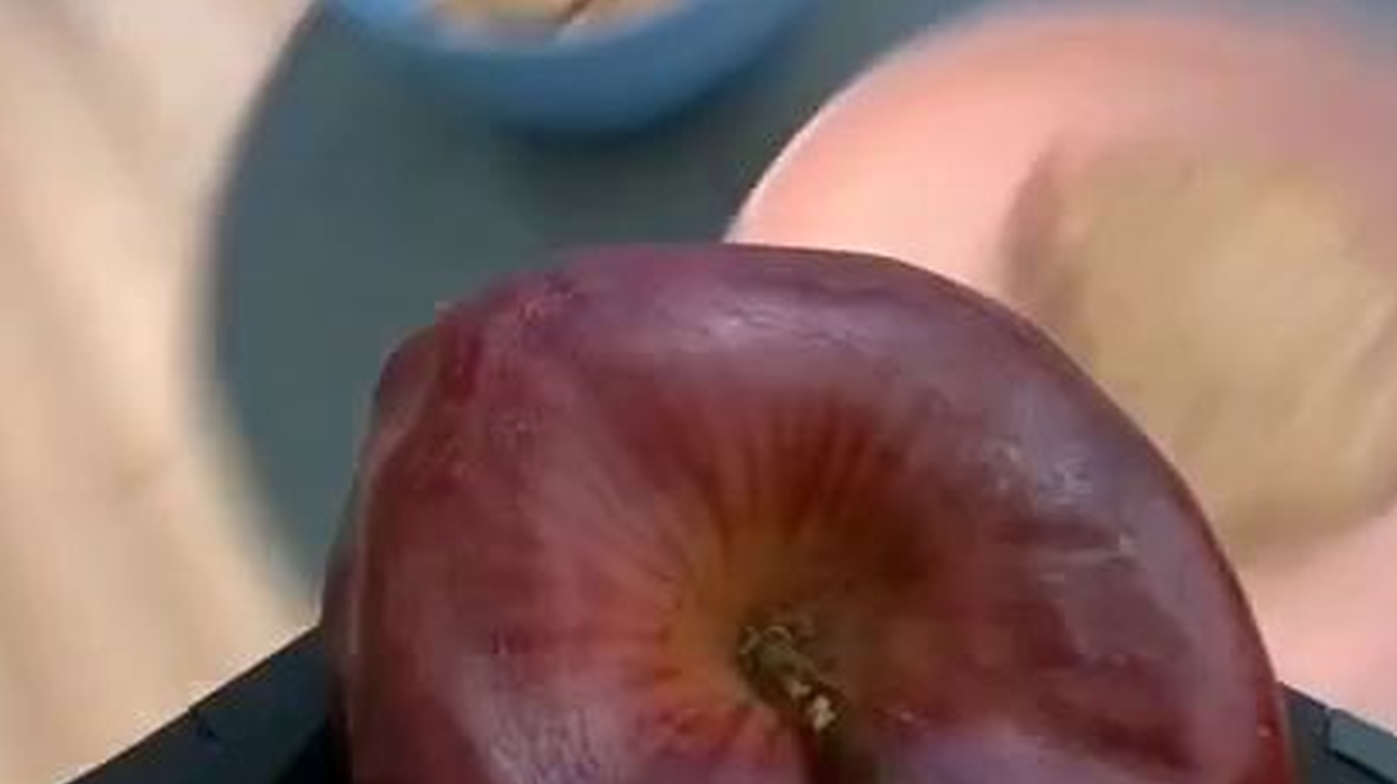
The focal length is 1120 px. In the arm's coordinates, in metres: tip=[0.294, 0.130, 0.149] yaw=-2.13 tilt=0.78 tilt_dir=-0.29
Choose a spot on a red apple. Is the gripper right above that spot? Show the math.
Red apple: pixel (809, 638)
Going straight down, the gripper lands at: (763, 635)
Error right in the picture ≈ 0.009 m
Error up in the picture ≈ -0.009 m
Picture right, in the arm's axes = (cos(yaw), sin(yaw)) = (cos(-2.13), sin(-2.13)) = (-0.531, -0.848)
Picture up, in the arm's axes = (-sin(yaw), cos(yaw)) = (0.848, -0.531)
Move = error right × picture right + error up × picture up = 0.009 × (-0.531, -0.848) + (-0.009) × (0.848, -0.531) = (-0.012, -0.003) m
New position = tip + move = (0.294, 0.130) + (-0.012, -0.003) = (0.282, 0.127) m
Distance to move = √((-0.012)² + (-0.003)²) = 0.012 m
Lined up (within 0.02 m)? 0.012 < 0.02, so yes
